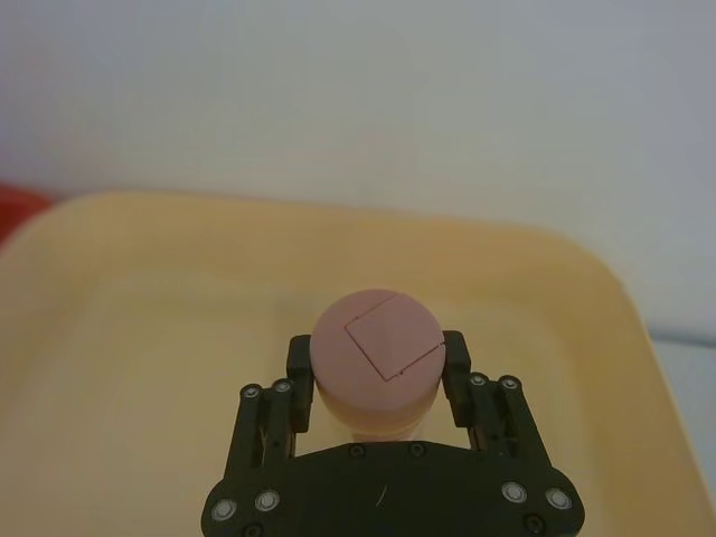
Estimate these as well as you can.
> What's the distance from my viewpoint to point column 327, row 319 (inches)?
6.6
> Does the gap between the lens and the pink-topped pot at pixel column 377, row 360 exceed 10 inches?
No.
> Out of point column 279, row 27 and point column 96, row 238, which one is the farther away?
point column 96, row 238
> distance from point column 52, row 288 to the pink-topped pot at pixel column 377, row 360 (inches)?
9.4
